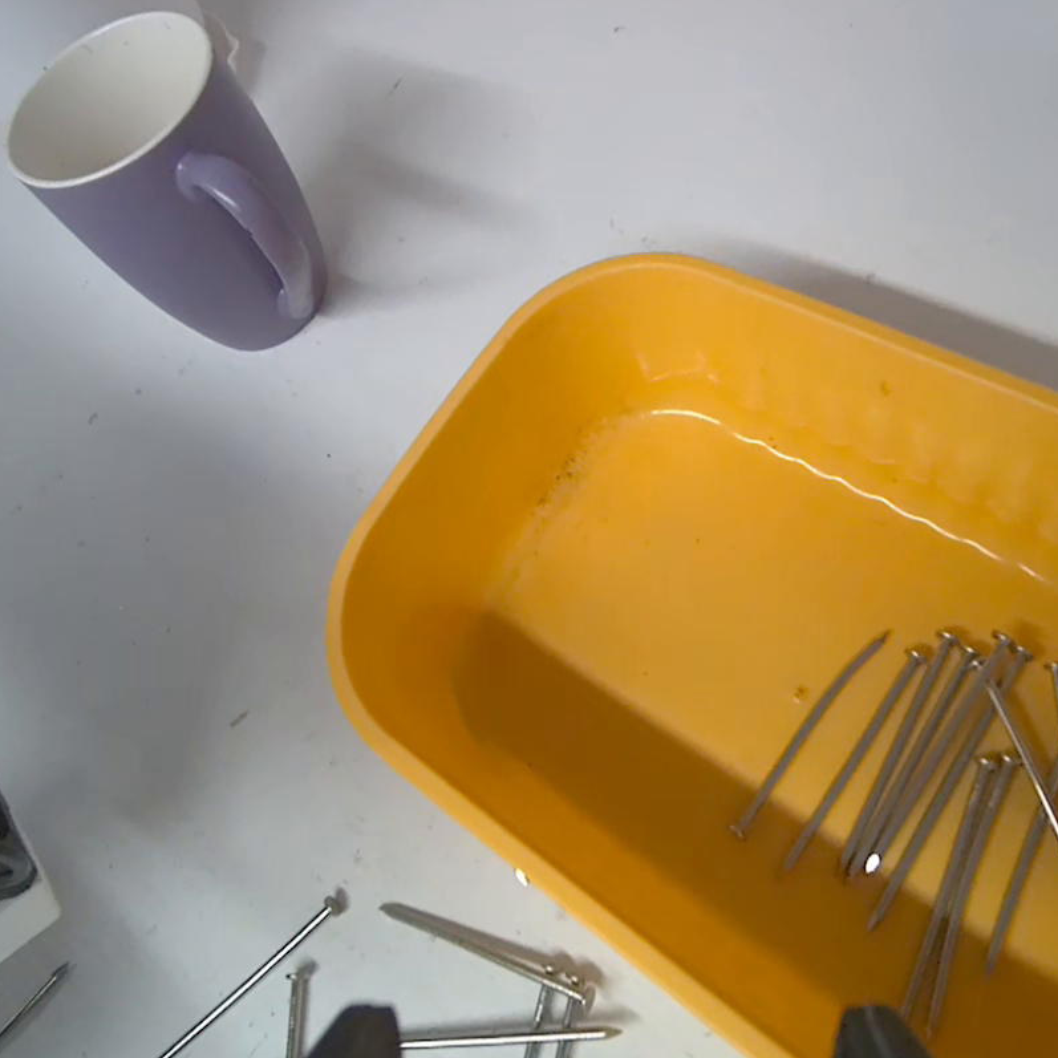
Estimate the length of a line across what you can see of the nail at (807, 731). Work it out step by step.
Physical span ~ 6.9 cm
Opposite edges: (734, 834), (875, 637)
Span in pixels = sqrt((875 - 734)**2 + (834 - 637)**2) = 242 px
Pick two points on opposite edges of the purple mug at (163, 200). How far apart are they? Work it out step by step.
Physical span ~ 7.3 cm
Opposite edges: (89, 248), (269, 134)
Span in pixels = sqrt((269 - 89)**2 + (248 - 134)**2) = 213 px
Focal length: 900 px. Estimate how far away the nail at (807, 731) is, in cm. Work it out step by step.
Distance = focal length * physical span / span in pixels = 900 * 6.9 / 242 = 25.7 cm
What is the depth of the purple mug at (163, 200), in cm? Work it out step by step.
Distance = focal length * physical span / span in pixels = 900 * 7.3 / 213 = 30.8 cm
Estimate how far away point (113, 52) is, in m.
0.332
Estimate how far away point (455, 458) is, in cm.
27.5
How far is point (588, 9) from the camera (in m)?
0.434
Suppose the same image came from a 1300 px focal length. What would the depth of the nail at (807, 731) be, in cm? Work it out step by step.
Distance = focal length * physical span / span in pixels = 1300 * 6.9 / 242 = 37.1 cm
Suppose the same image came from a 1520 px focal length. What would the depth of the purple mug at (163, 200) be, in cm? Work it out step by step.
Distance = focal length * physical span / span in pixels = 1520 * 7.3 / 213 = 52.1 cm
